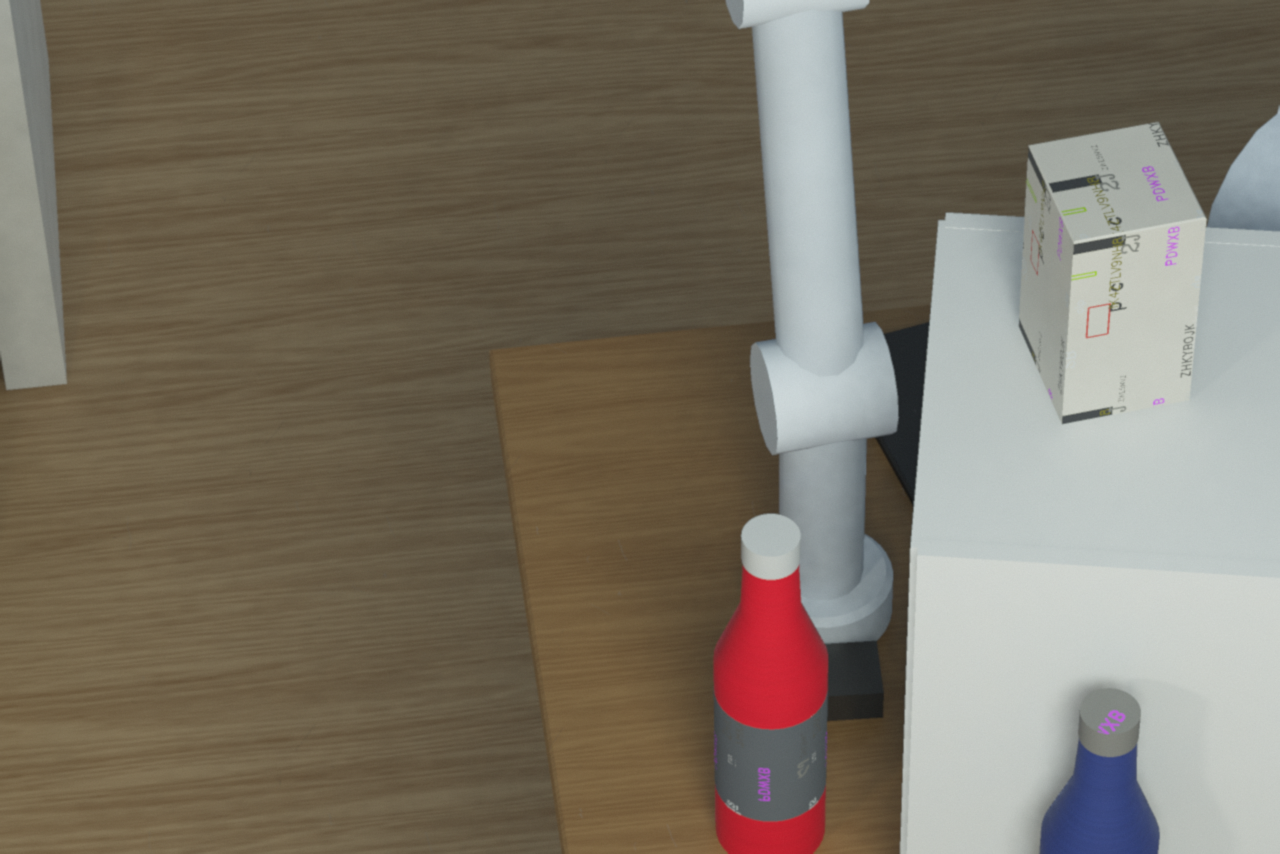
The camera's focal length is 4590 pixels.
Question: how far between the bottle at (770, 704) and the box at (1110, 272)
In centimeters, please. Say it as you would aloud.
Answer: Thirty-two centimetres

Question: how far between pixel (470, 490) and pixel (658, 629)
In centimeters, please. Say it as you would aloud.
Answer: One hundred two centimetres

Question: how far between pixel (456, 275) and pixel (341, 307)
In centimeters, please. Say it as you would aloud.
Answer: Ten centimetres

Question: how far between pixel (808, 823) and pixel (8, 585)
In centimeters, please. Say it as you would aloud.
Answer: One hundred twenty-three centimetres

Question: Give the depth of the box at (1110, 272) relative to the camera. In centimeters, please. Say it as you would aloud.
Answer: Two hundred twenty-two centimetres

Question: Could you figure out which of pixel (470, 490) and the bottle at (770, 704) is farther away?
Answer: Pixel (470, 490)

